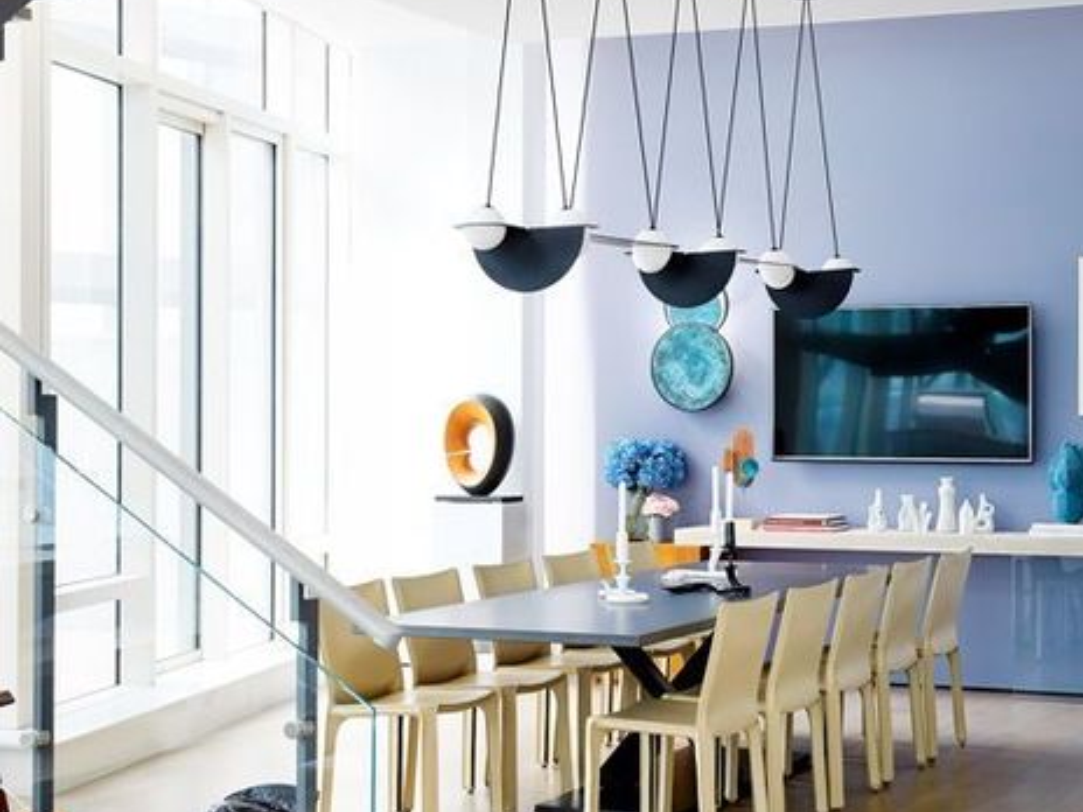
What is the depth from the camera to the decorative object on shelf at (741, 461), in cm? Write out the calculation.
Edges: (735, 430), (747, 488)
True size across the view ≈ 29.4 cm
Apparent size = √((747 − 735)² + (488 − 430)²) = 59 px
Focal length ≈ 2170 px
Distance from the camera = focal length × true size ÷ apparent size = 2170 × 29.4 ÷ 59 = 1081.3 cm
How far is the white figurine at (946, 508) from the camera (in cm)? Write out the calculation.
Edges: (946, 476), (946, 534)
True size across the view ≈ 27.6 cm
Apparent size = 534 − 476 = 58 px
Distance from the camera = focal length × true size ÷ apparent size = 2170 × 27.6 ÷ 58 = 1032.6 cm
